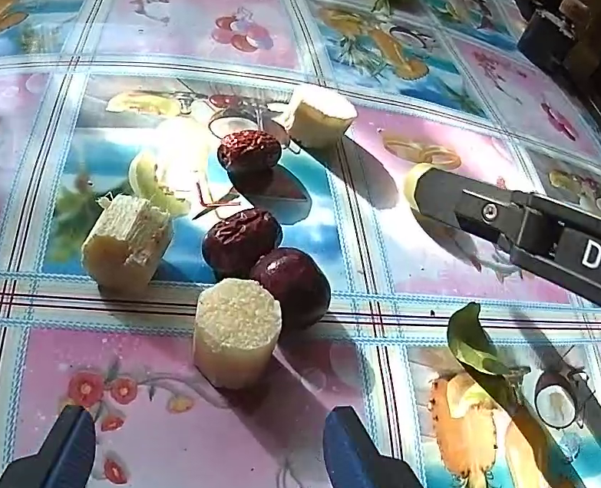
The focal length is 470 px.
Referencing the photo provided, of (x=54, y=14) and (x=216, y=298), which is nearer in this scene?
(x=216, y=298)

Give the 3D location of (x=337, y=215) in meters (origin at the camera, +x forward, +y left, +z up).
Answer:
(0.218, -0.017, 0.013)

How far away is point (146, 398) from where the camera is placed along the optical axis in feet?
0.47

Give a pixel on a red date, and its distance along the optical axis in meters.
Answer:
[292, 285], 0.162 meters

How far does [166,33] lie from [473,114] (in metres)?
0.22

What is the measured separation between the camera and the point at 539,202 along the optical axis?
0.592 feet

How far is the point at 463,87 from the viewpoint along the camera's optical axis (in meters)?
0.34

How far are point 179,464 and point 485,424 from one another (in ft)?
0.41

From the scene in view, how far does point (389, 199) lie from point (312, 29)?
0.529 ft

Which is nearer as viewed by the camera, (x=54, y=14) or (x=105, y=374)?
(x=105, y=374)

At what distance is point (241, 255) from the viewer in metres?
0.17

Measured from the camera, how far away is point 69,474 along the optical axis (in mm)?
83

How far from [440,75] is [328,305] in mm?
249

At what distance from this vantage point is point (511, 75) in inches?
15.68

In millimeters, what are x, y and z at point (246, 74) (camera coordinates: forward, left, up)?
(261, 28, 99)

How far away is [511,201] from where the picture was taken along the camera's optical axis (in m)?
0.19

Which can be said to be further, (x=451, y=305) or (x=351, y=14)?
(x=351, y=14)

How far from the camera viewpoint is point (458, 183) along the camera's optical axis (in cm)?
21.4
